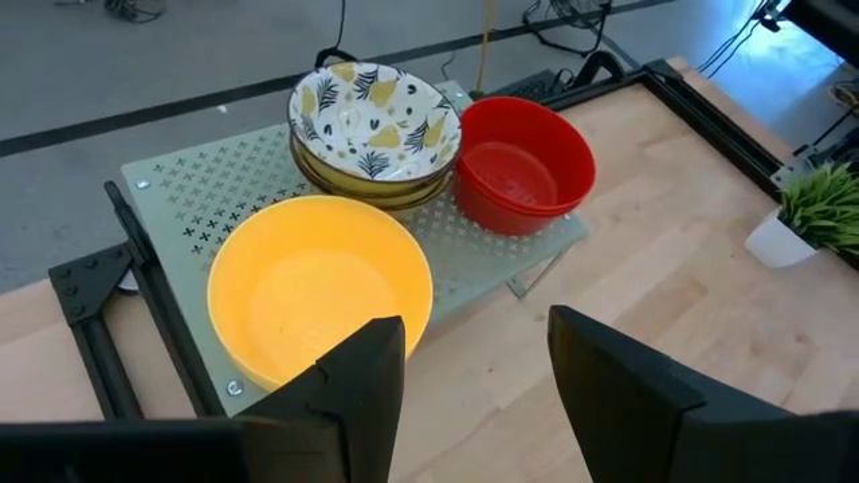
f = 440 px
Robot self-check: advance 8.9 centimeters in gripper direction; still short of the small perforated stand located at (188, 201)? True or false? True.
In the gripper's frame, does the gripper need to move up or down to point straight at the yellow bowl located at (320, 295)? Down.
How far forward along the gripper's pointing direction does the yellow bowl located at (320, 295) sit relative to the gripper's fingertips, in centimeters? 13.3 centimeters.
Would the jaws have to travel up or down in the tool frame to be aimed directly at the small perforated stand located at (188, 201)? Down.
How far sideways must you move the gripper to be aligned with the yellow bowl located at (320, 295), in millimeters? Left: 77 millimeters.
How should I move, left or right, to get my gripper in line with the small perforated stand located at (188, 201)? Left.
